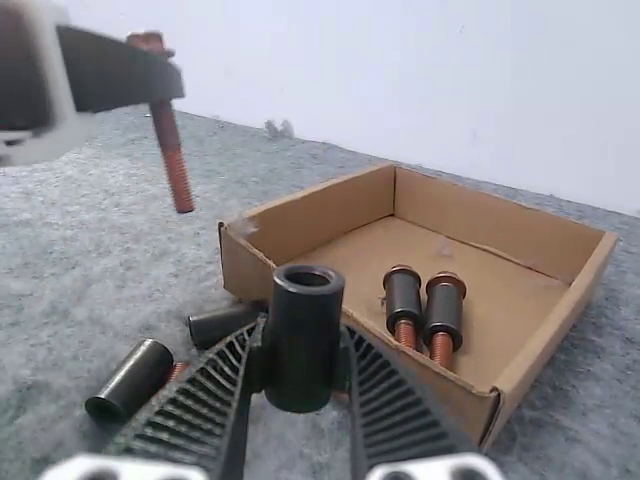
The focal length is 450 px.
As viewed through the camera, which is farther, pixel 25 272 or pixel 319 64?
pixel 319 64

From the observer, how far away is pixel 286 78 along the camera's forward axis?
495 millimetres

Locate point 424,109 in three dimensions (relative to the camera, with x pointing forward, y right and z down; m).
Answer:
(0.430, 0.103, -0.120)

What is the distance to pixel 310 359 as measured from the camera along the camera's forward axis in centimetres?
10.7

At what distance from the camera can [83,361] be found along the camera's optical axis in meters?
0.198

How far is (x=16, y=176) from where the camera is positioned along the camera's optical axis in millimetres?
369

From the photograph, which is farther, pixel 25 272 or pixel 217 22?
pixel 217 22

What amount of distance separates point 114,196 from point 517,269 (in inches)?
11.21

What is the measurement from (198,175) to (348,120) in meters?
0.174

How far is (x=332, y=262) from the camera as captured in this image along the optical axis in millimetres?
280

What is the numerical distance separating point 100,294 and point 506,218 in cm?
24.2

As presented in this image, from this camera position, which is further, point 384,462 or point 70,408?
point 70,408

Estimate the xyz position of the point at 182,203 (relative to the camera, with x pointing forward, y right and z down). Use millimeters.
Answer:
(179, -53, -13)

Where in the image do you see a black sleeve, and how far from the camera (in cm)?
(302, 331), 10.4 cm

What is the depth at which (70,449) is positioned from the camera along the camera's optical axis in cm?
16.2

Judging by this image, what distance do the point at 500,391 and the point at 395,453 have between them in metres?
0.084

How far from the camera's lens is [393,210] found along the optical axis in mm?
335

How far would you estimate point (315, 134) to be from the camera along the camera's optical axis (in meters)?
0.507
